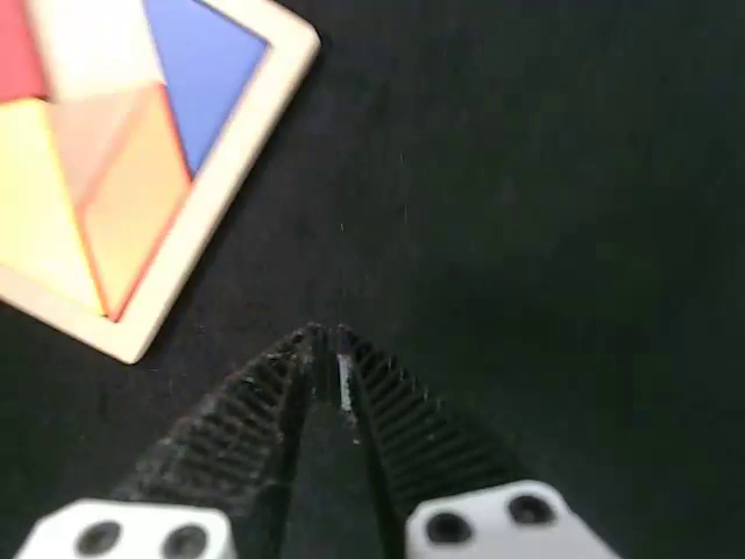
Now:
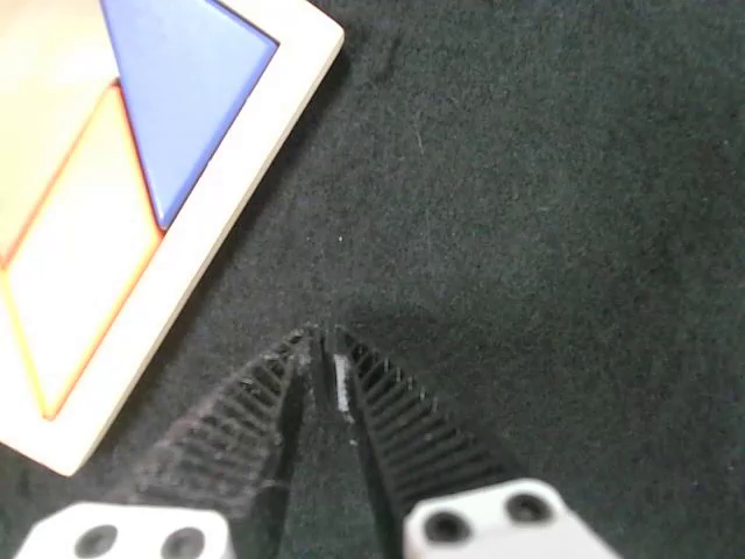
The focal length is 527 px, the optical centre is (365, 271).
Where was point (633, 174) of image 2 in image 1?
[556, 183]
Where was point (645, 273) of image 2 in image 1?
[565, 256]
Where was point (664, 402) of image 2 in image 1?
[580, 354]
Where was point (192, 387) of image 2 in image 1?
[228, 335]
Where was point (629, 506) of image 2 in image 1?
[555, 433]
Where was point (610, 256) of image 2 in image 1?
[539, 243]
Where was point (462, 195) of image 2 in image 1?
[430, 196]
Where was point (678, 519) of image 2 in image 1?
[593, 446]
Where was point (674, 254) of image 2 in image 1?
[587, 243]
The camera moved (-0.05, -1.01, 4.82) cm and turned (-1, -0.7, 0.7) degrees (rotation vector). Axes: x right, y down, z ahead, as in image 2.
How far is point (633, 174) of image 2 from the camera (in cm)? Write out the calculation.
Match in image 1: (556, 183)
Lens distortion: small
With the camera's turn undone = (556, 183) rotated by (1, 0.7, -0.7) degrees = (563, 171)
Shift in x = 563 - 633 = -70 px
Pixels from centre = 563 - 365 = 198 px
Depth = (focal length * move right - pixels from centre * move ahead) / shift = (527 * (-0.05) - 198 * 4.82) / (-70) = (-26.35 - 954.36) / (-70) = -980.71 / (-70) = 14.0 cm
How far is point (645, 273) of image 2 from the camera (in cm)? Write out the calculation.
Match in image 1: (565, 256)
Lens distortion: small
With the camera's turn undone = (565, 256) rotated by (1, 0.7, -0.7) degrees = (572, 244)
Shift in x = 572 - 645 = -73 px
Pixels from centre = 572 - 365 = 207 px
Depth = (focal length * move right - pixels from centre * move ahead) / shift = (527 * (-0.05) - 207 * 4.82) / (-73) = (-26.35 - 997.74) / (-73) = -1024.09 / (-73) = 14.0 cm
